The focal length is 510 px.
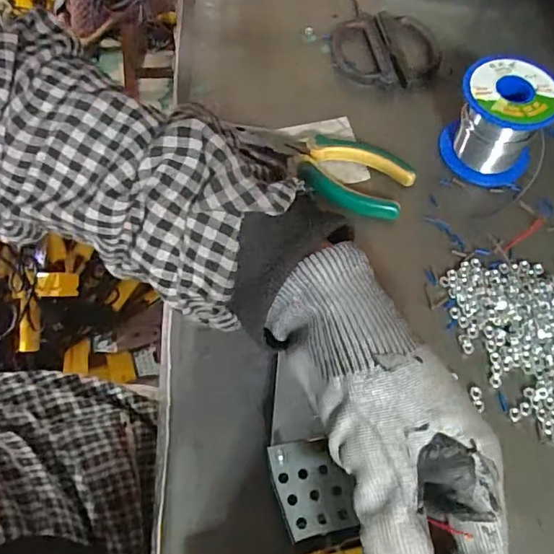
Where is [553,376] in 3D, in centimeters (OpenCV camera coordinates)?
(16.4, 5.9, 29.9)

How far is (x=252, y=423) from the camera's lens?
0.965ft

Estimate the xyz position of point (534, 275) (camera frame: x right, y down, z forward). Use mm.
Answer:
(169, -1, 327)

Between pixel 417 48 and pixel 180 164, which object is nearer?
pixel 180 164

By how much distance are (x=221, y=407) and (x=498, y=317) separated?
177mm

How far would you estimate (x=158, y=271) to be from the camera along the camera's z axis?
239 mm

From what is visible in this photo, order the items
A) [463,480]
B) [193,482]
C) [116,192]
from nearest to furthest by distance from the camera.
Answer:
[463,480]
[116,192]
[193,482]

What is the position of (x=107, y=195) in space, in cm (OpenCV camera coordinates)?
(-7.2, -3.5, 22.3)

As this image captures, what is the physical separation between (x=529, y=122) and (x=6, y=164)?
0.293 metres

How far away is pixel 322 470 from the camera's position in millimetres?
257

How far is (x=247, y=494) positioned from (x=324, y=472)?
0.045m

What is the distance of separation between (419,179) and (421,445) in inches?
9.11

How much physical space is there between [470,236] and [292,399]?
0.168 metres

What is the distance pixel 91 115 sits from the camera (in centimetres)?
23.6

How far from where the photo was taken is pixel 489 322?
1.027 ft

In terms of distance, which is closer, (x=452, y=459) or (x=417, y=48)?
(x=452, y=459)

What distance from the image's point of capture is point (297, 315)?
210mm

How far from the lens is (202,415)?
30.2 cm

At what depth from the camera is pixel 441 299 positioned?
0.321 m

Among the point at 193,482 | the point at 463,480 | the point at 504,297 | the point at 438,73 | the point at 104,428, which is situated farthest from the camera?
the point at 104,428

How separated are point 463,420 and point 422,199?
206 millimetres

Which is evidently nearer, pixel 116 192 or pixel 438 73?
pixel 116 192

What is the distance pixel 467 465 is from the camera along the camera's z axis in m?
0.184
